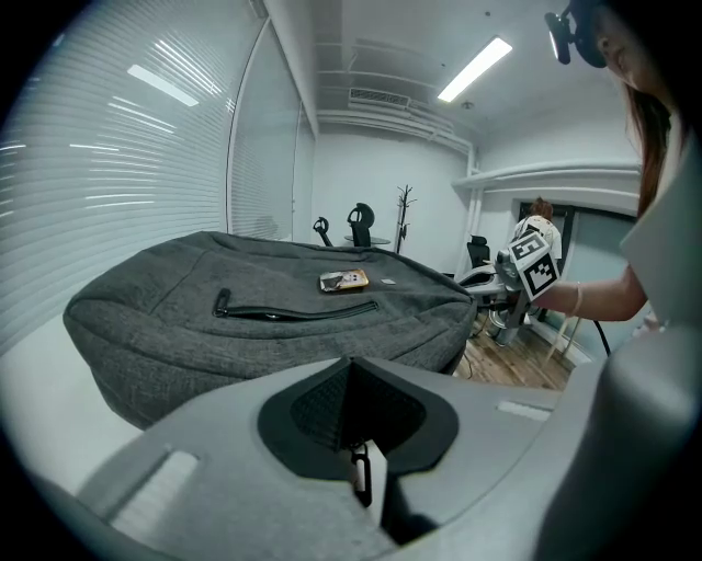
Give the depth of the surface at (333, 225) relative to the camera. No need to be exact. approximately 2.9 meters
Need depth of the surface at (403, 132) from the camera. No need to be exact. approximately 2.3 meters
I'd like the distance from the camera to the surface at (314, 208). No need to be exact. approximately 2.8 meters
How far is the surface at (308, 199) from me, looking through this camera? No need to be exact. approximately 2.5 meters
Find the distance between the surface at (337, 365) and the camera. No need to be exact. approximately 0.1 meters
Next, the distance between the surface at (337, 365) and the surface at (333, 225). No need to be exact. approximately 3.0 meters
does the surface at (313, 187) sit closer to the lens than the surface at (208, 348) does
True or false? false
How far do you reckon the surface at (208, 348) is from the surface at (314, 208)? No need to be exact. approximately 3.1 meters
